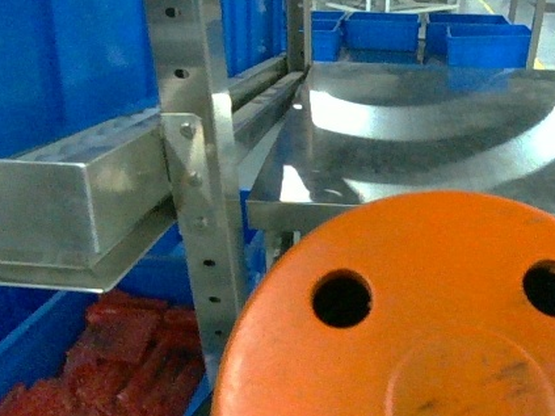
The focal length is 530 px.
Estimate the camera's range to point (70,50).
By my estimate, point (70,50) is 503 millimetres from the camera.
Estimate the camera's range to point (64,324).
By my estimate, point (64,324) is 988 millimetres from the camera.
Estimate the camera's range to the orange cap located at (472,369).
By my estimate, the orange cap located at (472,369) is 71 millimetres from the camera.
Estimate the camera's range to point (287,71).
By my estimate, point (287,71) is 1108 millimetres from the camera.
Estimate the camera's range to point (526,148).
By my estimate, point (526,148) is 695 millimetres from the camera.
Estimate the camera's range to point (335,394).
By my estimate, point (335,394) is 72 millimetres from the camera.
